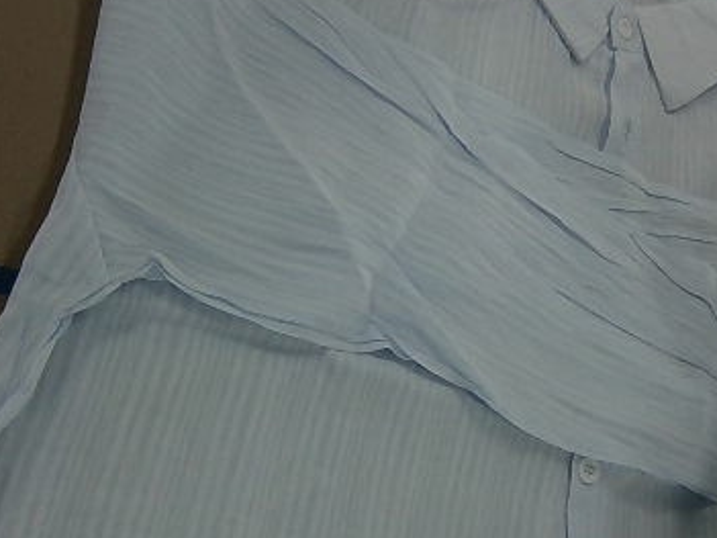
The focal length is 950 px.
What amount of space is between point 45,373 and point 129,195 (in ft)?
0.245

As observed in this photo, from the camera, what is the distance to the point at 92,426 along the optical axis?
0.321m

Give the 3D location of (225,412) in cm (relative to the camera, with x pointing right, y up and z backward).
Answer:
(-4.9, -5.2, -34.6)

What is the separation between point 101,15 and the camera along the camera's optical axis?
37.8 cm

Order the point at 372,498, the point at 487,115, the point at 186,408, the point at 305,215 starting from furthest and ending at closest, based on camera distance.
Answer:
the point at 487,115, the point at 305,215, the point at 372,498, the point at 186,408

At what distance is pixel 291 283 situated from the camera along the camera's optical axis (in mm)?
375

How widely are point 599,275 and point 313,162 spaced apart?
15.4cm

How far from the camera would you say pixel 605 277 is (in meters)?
0.461

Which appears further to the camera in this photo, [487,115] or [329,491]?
[487,115]

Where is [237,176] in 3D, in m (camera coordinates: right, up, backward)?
(-0.048, 0.037, -0.383)

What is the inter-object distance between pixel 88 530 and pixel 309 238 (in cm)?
14.4

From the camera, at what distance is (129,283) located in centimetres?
34.5

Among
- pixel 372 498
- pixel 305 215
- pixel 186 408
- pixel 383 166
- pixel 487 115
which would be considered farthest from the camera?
pixel 487 115

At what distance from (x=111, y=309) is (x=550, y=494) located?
0.653ft

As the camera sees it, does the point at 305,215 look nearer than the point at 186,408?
No

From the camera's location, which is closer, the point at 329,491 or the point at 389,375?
the point at 329,491

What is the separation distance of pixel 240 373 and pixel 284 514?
2.14 inches

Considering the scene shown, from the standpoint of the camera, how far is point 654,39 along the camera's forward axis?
1.789ft

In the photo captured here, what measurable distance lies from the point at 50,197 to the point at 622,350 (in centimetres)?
26.5

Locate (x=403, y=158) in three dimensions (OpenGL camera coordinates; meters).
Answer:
(0.020, 0.049, -0.427)

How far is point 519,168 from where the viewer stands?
18.06 inches

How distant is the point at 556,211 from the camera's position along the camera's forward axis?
46.0 centimetres

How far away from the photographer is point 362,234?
0.400 meters
